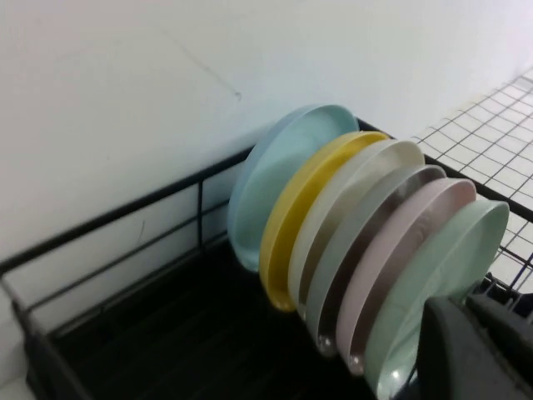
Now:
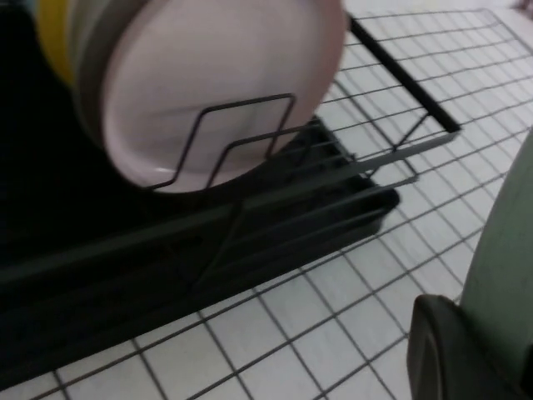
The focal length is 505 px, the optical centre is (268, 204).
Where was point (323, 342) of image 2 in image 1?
out of view
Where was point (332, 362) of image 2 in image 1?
out of view
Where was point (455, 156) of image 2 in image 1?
out of view
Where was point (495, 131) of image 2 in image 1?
out of view
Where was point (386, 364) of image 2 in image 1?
out of view
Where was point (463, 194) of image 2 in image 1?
out of view
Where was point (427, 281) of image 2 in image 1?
out of view
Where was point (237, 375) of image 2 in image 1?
out of view
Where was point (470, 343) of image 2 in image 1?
on the gripper
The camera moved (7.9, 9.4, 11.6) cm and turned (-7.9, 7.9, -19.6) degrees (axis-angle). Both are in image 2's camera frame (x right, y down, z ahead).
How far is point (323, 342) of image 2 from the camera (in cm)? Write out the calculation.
Match in image 1: out of view, so can't triangulate
Estimated depth ≈ 40.9 cm
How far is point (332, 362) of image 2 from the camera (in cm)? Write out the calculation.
Match in image 1: out of view, so can't triangulate
Estimated depth ≈ 40.1 cm
